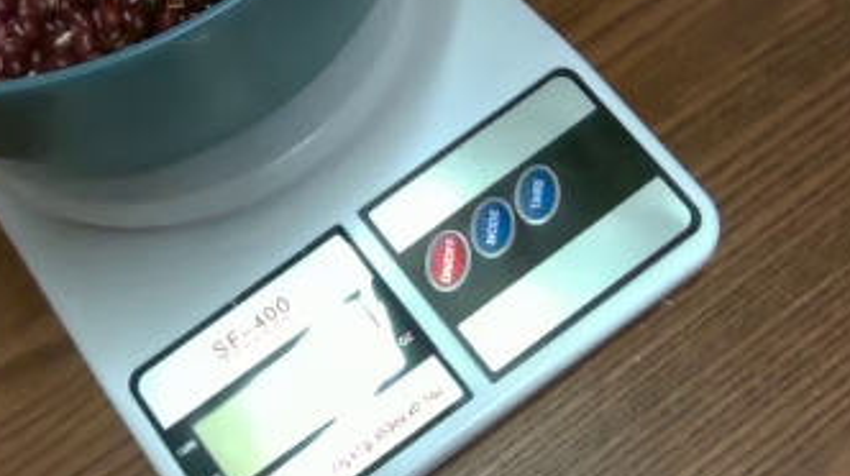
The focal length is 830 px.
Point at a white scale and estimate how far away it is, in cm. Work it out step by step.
Location: (328, 287)
Endpoints: (100, 382), (582, 61)
Size in the image = sqrt((582 - 100)^2 + (382 - 61)^2) = 579 px
True size ≈ 15.0 cm
Depth = focal length * true size / size in the image = 830 * 15.0 / 579 = 21.5 cm
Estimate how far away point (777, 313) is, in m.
0.212
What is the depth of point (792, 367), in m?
0.207
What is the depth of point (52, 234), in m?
0.226
